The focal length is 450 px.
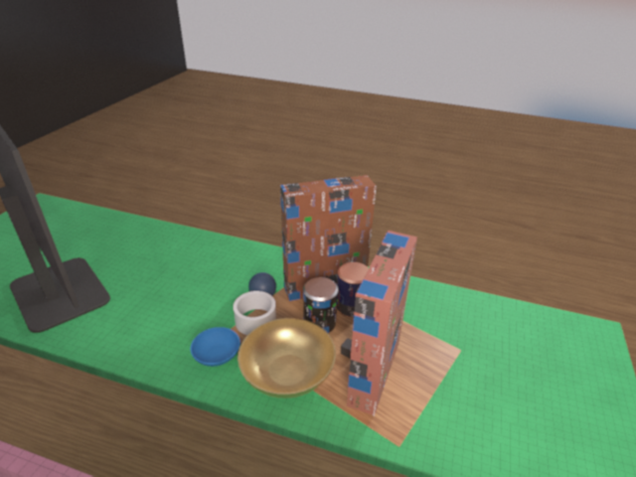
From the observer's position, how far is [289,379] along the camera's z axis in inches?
35.16

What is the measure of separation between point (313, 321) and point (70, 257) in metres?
0.695

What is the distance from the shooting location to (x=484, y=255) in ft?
8.718

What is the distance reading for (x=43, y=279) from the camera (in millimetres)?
1028

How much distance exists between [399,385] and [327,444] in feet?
0.614

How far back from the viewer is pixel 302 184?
0.964m

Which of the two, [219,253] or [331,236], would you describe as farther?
[219,253]

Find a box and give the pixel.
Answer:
(379, 320)

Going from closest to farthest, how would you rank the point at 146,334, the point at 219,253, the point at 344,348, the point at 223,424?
the point at 344,348 → the point at 146,334 → the point at 219,253 → the point at 223,424

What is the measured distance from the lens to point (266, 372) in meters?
0.906

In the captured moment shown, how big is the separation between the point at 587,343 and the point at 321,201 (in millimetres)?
674

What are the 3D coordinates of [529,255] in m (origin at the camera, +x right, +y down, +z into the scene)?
(1.277, 0.106, 2.664)

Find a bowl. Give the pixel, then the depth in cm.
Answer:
(286, 357), 93.8 cm

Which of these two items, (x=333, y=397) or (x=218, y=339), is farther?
(x=218, y=339)

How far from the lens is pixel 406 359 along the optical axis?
94.0 centimetres

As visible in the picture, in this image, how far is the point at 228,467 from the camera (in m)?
1.612

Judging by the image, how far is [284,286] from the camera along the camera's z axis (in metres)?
1.110

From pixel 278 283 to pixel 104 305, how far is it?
1.319 ft

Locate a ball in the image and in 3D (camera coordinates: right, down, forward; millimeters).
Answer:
(262, 283), at (-126, 104, 1043)

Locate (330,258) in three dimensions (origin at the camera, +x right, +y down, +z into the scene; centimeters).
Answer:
(3.0, 4.8, 104.4)
